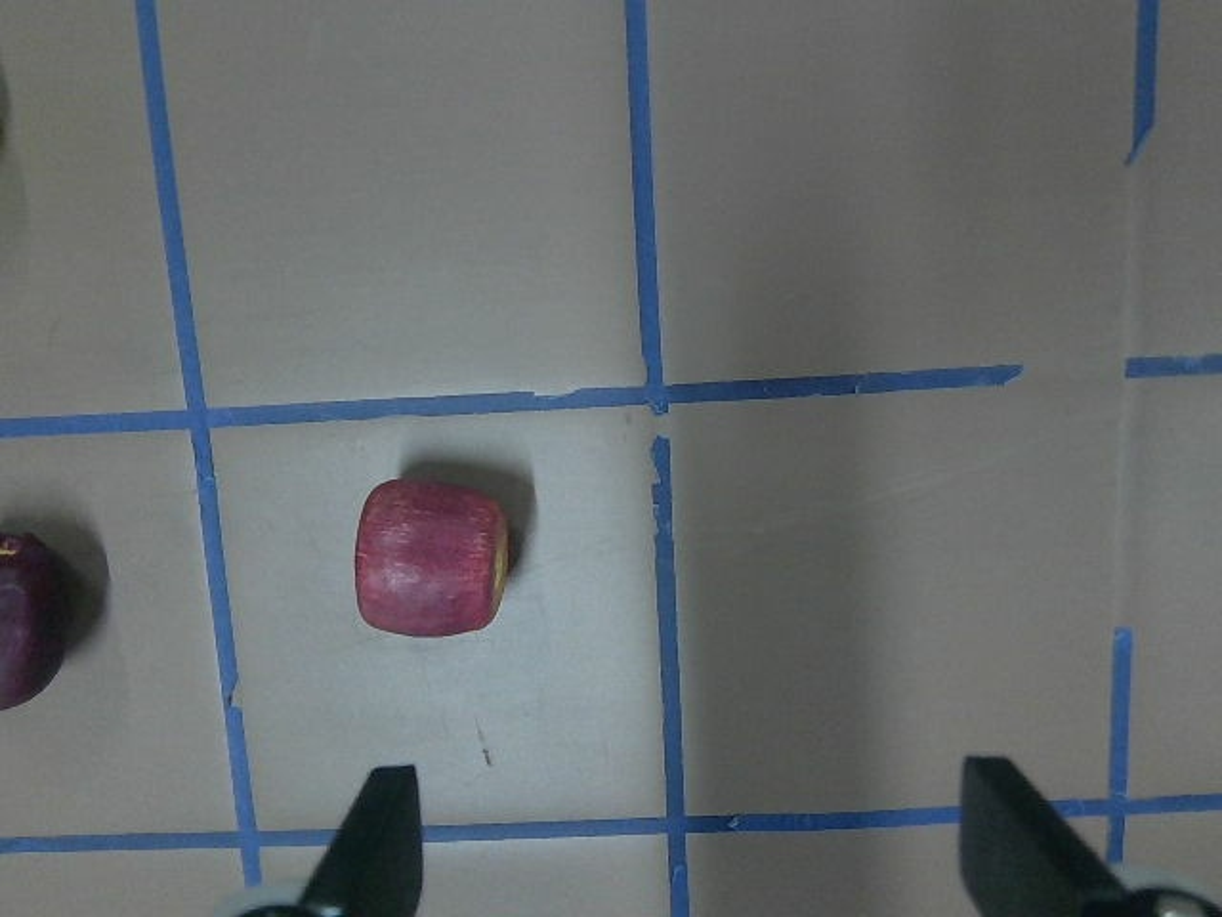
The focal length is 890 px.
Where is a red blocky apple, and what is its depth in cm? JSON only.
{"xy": [430, 535], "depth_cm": 40.7}
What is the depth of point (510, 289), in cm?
44.8
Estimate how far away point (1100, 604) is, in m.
0.464
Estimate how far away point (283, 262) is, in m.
0.449
